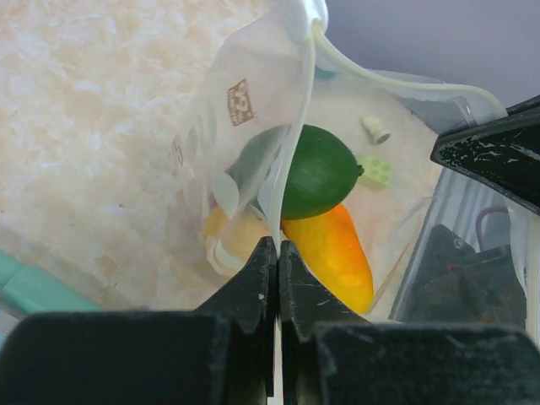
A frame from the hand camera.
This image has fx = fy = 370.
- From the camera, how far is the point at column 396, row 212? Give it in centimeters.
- 47.1 cm
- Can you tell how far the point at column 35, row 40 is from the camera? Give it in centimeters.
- 37.0 cm
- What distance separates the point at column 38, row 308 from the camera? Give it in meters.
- 0.268 m
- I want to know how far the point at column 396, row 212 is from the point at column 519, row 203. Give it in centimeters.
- 30.2 cm
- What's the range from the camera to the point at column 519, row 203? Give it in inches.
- 6.8 in
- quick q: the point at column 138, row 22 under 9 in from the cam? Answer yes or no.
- no
